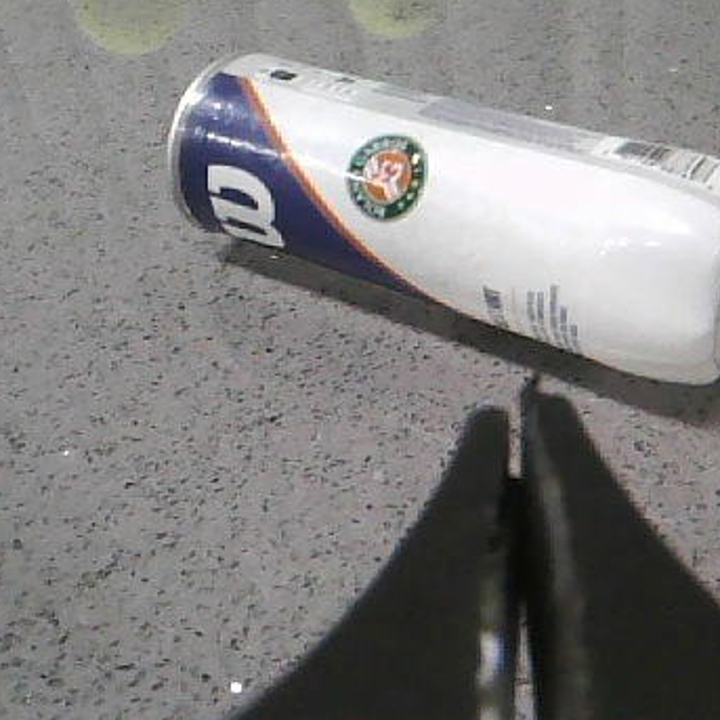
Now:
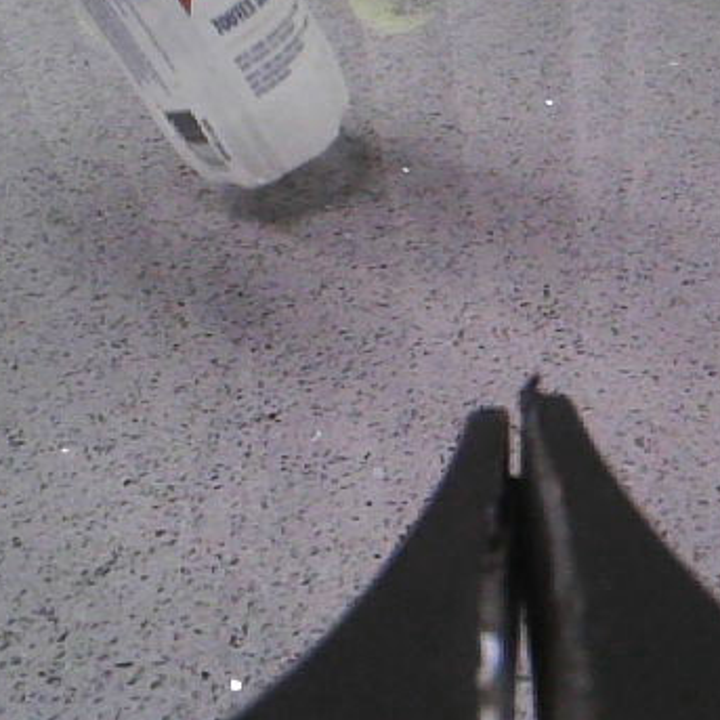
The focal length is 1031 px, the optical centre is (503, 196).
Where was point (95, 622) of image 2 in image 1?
[96, 624]
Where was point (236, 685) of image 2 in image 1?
[236, 687]
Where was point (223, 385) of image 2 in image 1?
[223, 388]
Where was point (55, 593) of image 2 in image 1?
[56, 595]
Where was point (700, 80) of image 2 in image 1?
[699, 86]
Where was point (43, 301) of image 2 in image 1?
[43, 304]
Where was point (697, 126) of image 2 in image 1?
[696, 132]
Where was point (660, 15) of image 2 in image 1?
[659, 21]
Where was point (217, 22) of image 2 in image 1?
moved
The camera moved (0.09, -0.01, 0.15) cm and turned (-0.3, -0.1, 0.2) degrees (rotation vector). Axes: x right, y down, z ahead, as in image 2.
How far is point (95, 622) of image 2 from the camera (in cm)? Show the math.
In image 1: (96, 624)
Lens distortion: small
Corrected for the turn = (96, 624) rotated by (0.3, 0.1, -0.2) degrees = (100, 619)
Disparity in x = 100 - 95 = 5 px, too small to triangulate
Depth by eye ≈ 27.8 cm
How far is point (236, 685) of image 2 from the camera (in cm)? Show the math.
In image 1: (236, 687)
Lens distortion: small
Corrected for the turn = (236, 687) rotated by (0.3, 0.1, -0.2) degrees = (240, 681)
Disparity in x = 240 - 236 = 4 px, too small to triangulate
Depth by eye ≈ 26.1 cm
